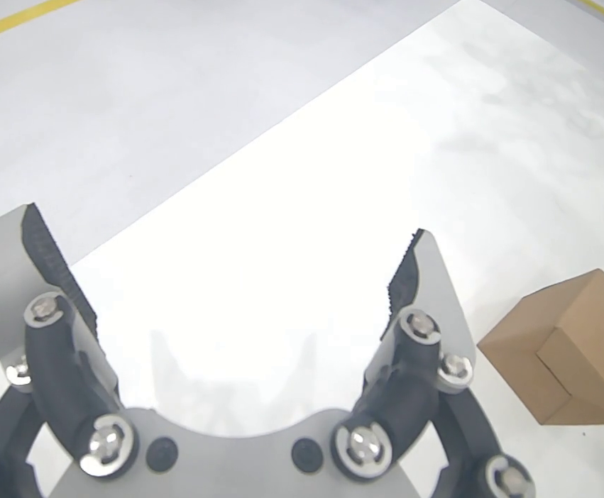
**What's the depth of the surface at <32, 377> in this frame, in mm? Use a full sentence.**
From where the picture was taken, the surface at <32, 377> is about 65 millimeters away.

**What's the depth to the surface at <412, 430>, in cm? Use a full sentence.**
The surface at <412, 430> lies at roughly 7.3 centimeters from the camera.

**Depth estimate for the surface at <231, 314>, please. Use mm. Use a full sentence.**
From where the picture was taken, the surface at <231, 314> is about 284 millimeters away.

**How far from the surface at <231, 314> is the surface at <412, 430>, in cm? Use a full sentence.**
The surface at <412, 430> and the surface at <231, 314> are 22.6 centimeters apart.

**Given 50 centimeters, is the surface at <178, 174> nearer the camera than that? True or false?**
False

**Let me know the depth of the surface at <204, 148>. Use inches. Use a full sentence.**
In this image, the depth of the surface at <204, 148> is roughly 43.2 inches.

